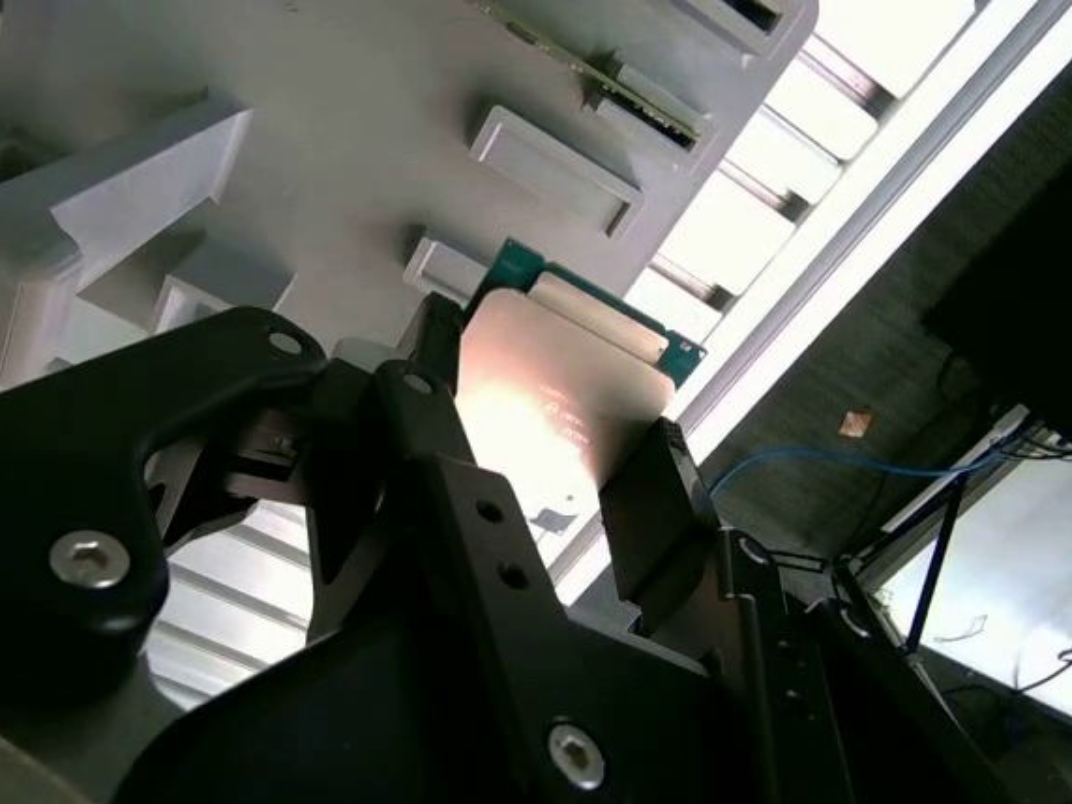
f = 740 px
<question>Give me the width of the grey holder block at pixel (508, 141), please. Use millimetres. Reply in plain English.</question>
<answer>To grasp the grey holder block at pixel (508, 141), the gripper must open about 18 mm.</answer>
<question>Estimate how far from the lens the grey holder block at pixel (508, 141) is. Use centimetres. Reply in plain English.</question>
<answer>The distance from the camera to the grey holder block at pixel (508, 141) is 23.3 cm.</answer>
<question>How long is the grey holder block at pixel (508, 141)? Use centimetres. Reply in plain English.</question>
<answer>The length of the grey holder block at pixel (508, 141) is about 5.7 cm.</answer>
